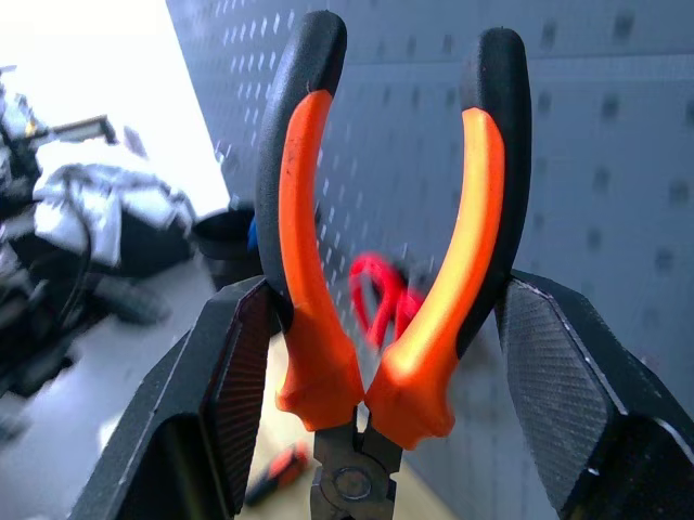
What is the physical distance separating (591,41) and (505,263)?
0.113m

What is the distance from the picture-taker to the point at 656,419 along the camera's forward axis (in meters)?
0.056

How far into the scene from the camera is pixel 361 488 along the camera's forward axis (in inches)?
3.89

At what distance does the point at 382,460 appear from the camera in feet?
0.315

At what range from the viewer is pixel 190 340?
7.0 centimetres

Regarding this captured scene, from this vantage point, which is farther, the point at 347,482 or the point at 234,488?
the point at 347,482

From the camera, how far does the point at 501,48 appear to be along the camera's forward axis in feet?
0.295

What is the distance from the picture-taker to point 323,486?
100mm

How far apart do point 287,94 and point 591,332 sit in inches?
2.85

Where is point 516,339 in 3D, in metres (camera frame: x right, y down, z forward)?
(0.036, 0.016, 0.086)

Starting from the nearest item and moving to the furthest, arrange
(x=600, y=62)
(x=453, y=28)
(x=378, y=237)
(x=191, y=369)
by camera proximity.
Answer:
1. (x=191, y=369)
2. (x=600, y=62)
3. (x=453, y=28)
4. (x=378, y=237)

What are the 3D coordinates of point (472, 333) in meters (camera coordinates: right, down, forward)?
(0.027, 0.015, 0.088)

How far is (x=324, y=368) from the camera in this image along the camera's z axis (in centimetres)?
9.2

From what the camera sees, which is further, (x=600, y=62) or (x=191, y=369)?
(x=600, y=62)

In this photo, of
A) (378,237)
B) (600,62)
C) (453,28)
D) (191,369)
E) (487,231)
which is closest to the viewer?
(191,369)

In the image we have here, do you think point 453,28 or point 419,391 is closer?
point 419,391

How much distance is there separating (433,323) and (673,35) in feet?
0.409

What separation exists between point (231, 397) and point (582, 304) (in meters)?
0.062

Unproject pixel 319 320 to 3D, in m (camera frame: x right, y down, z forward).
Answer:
(-0.005, 0.013, 0.091)

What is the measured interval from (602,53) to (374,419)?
0.479ft

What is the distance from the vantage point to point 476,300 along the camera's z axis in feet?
0.282

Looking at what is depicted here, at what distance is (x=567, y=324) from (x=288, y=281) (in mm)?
53

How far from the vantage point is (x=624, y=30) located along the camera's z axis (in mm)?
140
